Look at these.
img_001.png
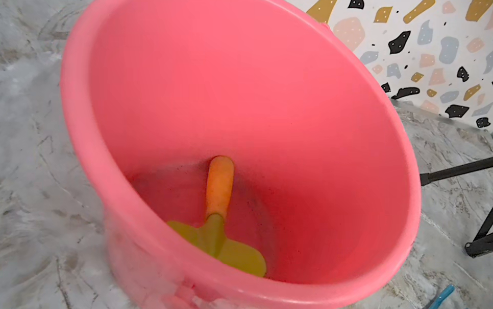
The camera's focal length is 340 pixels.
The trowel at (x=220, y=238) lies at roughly 0.26 m from the camera.
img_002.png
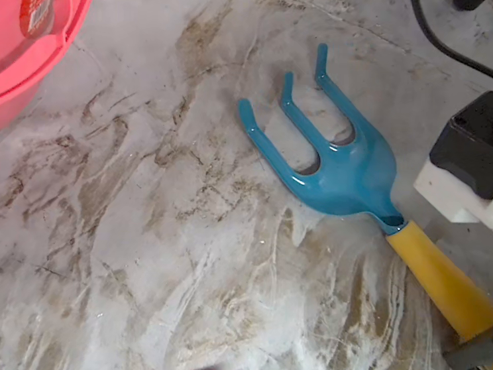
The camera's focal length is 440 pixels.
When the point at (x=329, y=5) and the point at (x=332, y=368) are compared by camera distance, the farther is the point at (x=329, y=5).
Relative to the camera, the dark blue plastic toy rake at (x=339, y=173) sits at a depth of 0.30 m.
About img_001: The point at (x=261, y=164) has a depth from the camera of 0.35 m.
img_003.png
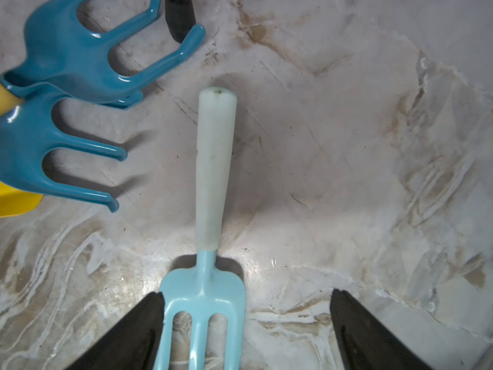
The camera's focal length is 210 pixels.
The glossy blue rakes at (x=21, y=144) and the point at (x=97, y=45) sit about 0.08 m from each other.
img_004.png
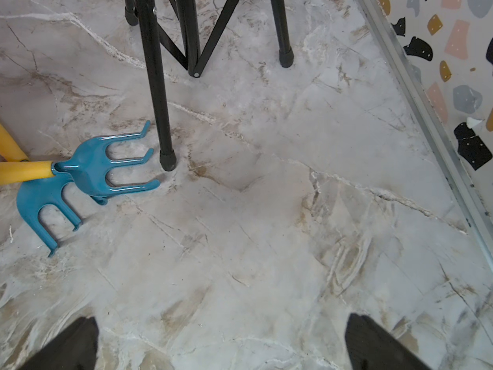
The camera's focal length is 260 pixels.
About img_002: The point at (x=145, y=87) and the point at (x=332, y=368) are 0.19 m apart.
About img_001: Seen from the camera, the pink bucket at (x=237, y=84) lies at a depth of 0.30 m.
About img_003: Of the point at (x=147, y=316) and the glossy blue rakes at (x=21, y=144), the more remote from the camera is the glossy blue rakes at (x=21, y=144).
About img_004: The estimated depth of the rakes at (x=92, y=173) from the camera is 0.28 m.
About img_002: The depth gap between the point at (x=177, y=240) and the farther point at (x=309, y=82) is 0.05 m.
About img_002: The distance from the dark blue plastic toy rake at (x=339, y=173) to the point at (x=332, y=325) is 0.08 m.
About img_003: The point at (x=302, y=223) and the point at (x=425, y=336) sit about 0.15 m from each other.
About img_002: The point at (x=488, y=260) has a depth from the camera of 0.33 m.
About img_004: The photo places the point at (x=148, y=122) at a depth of 0.31 m.
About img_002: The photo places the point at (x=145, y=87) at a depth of 0.28 m.
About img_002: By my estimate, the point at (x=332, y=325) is 0.29 m from the camera.
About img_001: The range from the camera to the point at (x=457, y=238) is 0.48 m.
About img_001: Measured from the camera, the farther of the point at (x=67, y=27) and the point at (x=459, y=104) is the point at (x=459, y=104).
